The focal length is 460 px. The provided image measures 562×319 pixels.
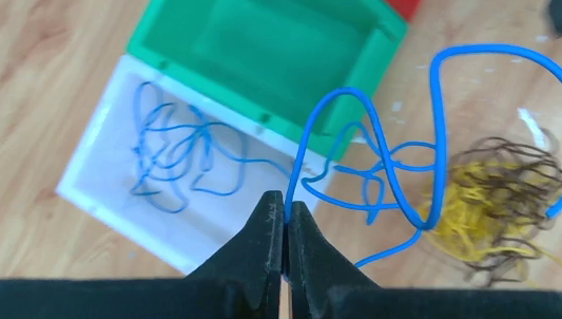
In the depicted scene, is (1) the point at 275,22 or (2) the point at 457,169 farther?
(1) the point at 275,22

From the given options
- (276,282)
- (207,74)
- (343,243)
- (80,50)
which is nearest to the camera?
(276,282)

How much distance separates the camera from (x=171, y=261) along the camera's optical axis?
333 mm

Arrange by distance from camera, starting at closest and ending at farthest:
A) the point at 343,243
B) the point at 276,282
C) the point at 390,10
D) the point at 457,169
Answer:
the point at 276,282 → the point at 390,10 → the point at 457,169 → the point at 343,243

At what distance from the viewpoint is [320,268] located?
0.088m

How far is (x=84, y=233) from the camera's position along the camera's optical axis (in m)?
0.437

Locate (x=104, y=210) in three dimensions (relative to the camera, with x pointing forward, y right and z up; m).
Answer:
(0.345, -0.133, -0.038)

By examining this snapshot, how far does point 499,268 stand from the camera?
0.359 meters

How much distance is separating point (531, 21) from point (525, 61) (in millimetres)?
33

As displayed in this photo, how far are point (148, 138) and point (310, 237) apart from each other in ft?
1.084

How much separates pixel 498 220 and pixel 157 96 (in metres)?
0.289

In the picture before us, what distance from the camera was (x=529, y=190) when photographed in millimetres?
334

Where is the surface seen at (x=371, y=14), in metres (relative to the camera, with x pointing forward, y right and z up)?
(0.335, 0.067, 0.108)

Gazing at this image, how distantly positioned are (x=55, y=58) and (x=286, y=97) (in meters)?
0.239

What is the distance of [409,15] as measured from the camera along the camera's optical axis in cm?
34.7

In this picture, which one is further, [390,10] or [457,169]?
[457,169]

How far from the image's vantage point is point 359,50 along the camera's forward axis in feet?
1.269

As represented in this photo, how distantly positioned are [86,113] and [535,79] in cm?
40.1

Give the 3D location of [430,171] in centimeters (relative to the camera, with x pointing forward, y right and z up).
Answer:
(37.3, 12.3, -1.0)

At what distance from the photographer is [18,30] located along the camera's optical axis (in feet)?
1.513

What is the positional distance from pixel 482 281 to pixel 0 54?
0.504 m

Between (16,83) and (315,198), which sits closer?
(315,198)

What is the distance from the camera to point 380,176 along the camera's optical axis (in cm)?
38.0
